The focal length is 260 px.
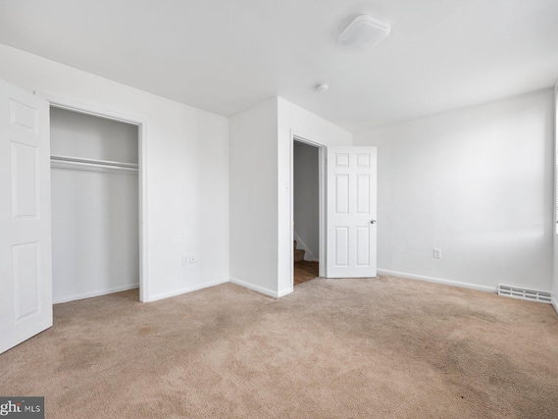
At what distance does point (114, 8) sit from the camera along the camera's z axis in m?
1.75

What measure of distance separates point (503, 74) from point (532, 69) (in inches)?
9.1

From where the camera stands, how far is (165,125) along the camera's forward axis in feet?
10.3

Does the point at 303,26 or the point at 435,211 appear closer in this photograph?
the point at 303,26

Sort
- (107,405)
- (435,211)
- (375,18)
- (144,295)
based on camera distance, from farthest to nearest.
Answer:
(435,211), (144,295), (375,18), (107,405)

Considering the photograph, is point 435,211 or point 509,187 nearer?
point 509,187

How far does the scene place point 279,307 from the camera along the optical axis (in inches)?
108

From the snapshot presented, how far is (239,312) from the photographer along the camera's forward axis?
264cm

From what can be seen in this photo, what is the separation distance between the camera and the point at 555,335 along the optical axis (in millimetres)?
2009

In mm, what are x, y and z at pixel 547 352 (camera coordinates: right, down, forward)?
(1960, 1042, 1782)

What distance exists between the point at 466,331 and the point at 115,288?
3.86 metres

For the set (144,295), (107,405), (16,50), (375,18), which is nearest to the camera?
(107,405)

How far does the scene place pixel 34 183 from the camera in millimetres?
2222

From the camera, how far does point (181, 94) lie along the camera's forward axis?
9.93 feet

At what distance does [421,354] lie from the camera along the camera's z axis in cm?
181

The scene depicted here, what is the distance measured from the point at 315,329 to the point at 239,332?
2.15 feet

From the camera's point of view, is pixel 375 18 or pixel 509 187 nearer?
pixel 375 18

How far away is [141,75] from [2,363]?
255 cm

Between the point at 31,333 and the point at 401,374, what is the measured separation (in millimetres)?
2828

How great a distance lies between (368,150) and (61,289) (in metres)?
4.31

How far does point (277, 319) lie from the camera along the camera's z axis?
8.07 feet

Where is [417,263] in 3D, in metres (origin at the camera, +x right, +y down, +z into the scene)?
(2.06, 0.80, 3.72)

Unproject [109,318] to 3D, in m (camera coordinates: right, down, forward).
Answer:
(-1.61, 1.04, 2.54)
